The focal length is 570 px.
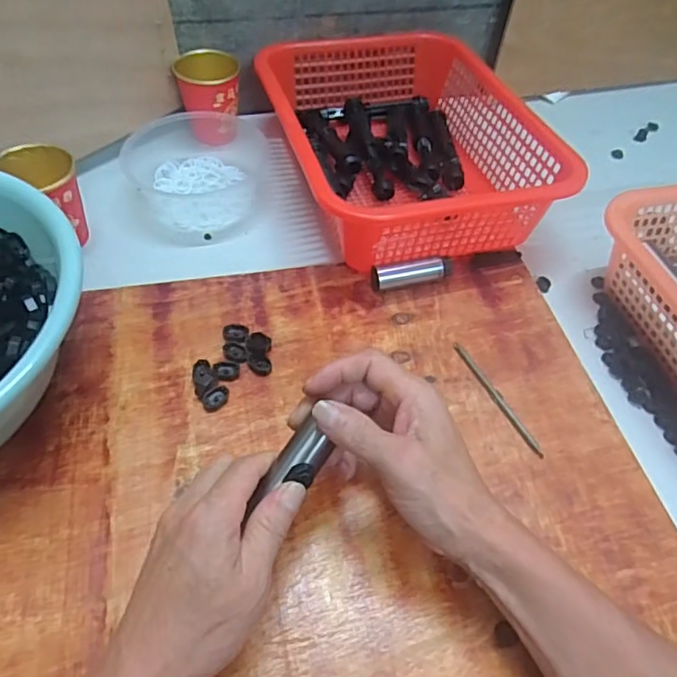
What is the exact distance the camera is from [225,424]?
43.6cm

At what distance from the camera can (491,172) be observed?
0.627 meters

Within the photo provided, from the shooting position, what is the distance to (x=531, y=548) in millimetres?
319

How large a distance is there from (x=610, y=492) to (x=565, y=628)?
145 millimetres

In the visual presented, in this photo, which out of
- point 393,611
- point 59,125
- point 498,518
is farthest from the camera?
point 59,125

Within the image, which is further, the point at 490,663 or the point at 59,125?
the point at 59,125

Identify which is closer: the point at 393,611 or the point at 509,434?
the point at 393,611

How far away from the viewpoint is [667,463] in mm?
458

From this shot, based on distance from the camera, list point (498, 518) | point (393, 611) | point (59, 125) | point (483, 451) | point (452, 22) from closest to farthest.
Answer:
1. point (498, 518)
2. point (393, 611)
3. point (483, 451)
4. point (59, 125)
5. point (452, 22)

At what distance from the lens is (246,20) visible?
63.7 centimetres

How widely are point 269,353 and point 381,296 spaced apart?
0.119 meters

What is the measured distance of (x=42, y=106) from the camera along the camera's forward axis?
555 mm

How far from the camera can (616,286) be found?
52.9cm

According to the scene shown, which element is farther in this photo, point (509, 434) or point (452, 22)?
point (452, 22)

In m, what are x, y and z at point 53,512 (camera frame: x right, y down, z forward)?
(-0.193, 0.118, 0.386)

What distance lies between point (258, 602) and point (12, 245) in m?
0.347

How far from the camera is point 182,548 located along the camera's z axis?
297 mm

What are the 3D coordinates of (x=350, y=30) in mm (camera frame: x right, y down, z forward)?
(14, -365, 676)

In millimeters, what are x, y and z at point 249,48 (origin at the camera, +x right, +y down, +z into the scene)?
(-103, -337, 661)

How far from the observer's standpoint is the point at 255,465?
345 mm

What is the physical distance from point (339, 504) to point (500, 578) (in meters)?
0.124

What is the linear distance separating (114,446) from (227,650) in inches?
7.33
